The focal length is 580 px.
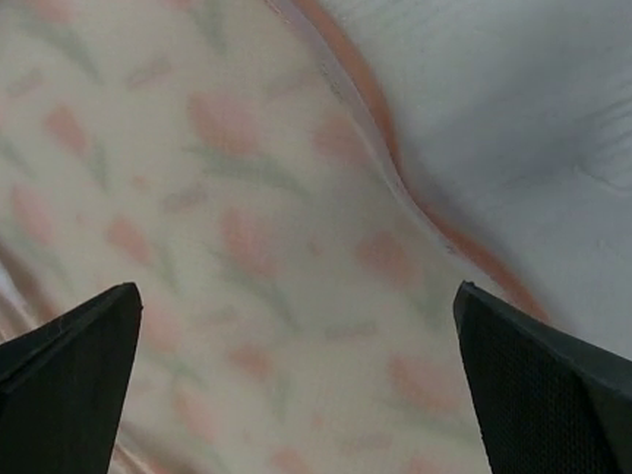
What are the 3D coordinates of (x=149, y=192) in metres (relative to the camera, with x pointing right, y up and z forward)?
(-0.065, 0.017, 0.221)

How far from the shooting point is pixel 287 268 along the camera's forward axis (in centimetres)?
21.5

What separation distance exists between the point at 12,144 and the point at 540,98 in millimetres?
204

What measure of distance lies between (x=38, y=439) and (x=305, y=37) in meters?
0.135

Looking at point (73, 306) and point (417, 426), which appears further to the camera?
point (73, 306)

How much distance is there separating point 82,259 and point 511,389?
19.5 cm

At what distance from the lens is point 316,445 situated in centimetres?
24.4

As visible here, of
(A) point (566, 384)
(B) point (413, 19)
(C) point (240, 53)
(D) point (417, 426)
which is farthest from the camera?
(D) point (417, 426)

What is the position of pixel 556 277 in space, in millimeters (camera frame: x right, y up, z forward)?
(76, -13, 184)

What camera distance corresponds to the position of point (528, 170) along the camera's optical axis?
174 mm

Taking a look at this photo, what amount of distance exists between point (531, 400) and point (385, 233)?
102 millimetres

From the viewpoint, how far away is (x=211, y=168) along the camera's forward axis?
20.8cm

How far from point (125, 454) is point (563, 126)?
0.236 metres

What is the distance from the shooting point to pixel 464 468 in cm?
22.4

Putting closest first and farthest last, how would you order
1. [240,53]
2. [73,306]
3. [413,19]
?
[413,19] → [240,53] → [73,306]

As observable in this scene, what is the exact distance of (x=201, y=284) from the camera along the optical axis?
0.758ft

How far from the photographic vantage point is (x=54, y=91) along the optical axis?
217mm

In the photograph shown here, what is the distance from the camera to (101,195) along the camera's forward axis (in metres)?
0.229

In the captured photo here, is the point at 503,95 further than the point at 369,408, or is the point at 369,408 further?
the point at 369,408

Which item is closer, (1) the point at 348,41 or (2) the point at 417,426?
(1) the point at 348,41

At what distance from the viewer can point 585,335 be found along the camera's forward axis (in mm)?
189

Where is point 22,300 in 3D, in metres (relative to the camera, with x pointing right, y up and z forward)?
(-0.134, -0.029, 0.260)

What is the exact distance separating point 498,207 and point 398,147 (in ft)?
0.119
